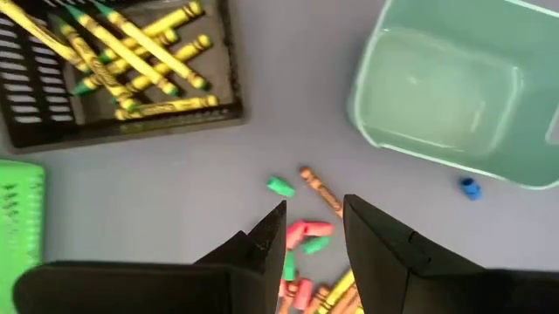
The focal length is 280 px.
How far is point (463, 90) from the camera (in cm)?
22.9
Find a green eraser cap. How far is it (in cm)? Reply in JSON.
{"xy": [278, 186], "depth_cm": 23.1}
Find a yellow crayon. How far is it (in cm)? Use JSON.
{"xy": [82, 17], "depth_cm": 19.3}
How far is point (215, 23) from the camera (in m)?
0.213
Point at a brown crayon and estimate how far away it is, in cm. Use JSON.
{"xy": [307, 174], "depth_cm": 23.2}
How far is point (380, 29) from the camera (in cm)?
21.6
